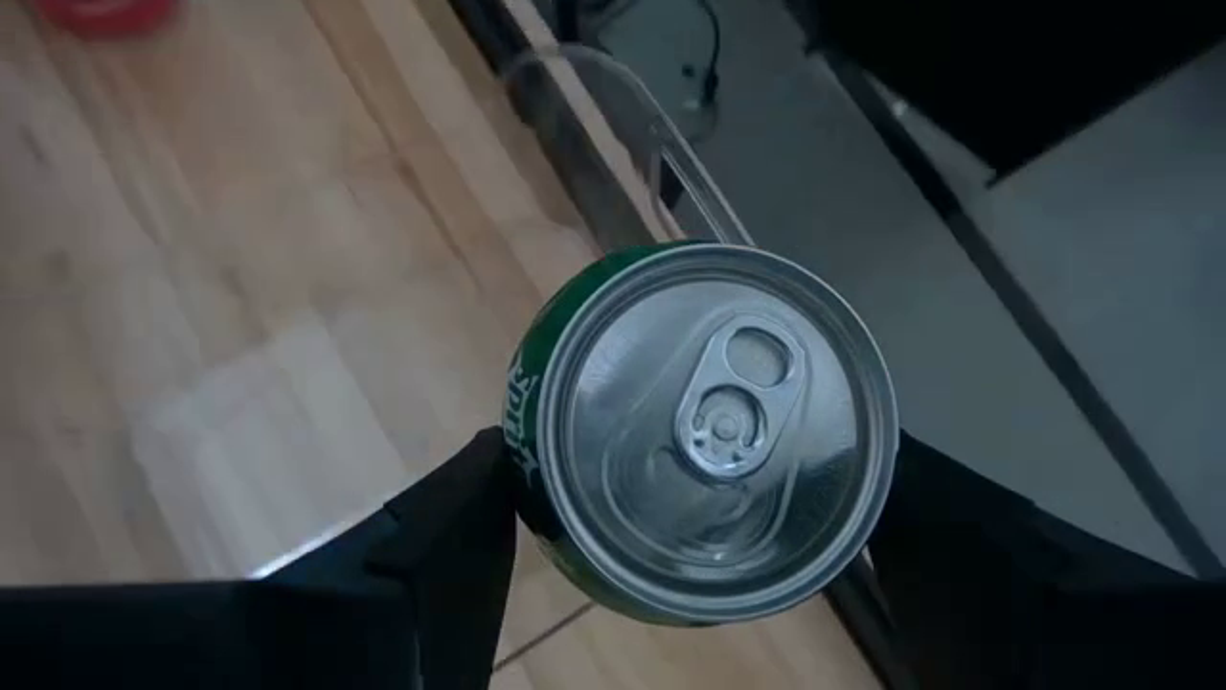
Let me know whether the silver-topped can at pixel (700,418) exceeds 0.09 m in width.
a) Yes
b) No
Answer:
b) No
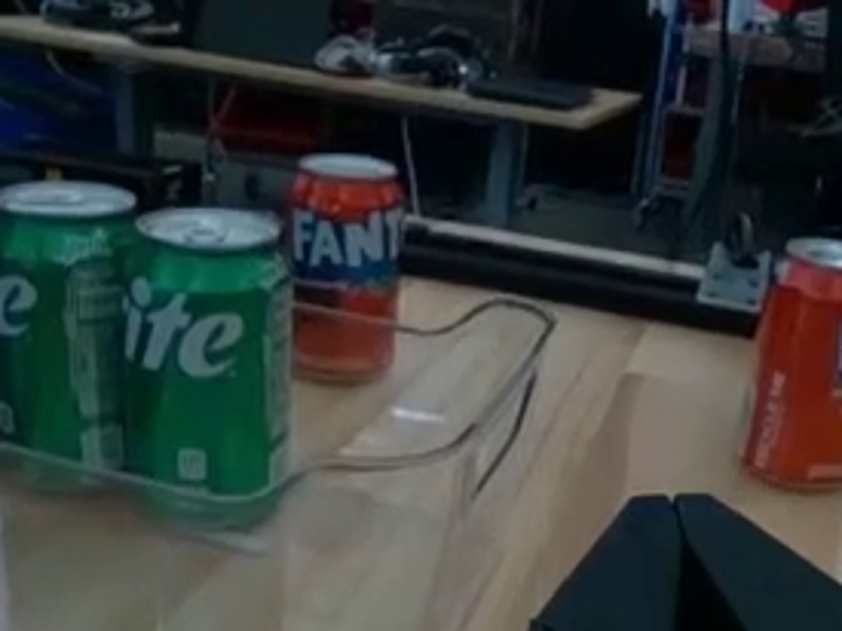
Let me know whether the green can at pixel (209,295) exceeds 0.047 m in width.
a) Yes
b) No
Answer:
a) Yes
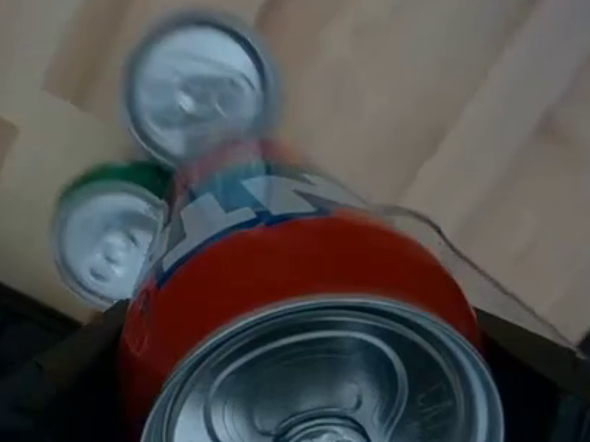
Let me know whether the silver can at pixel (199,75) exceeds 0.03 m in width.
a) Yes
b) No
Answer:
a) Yes
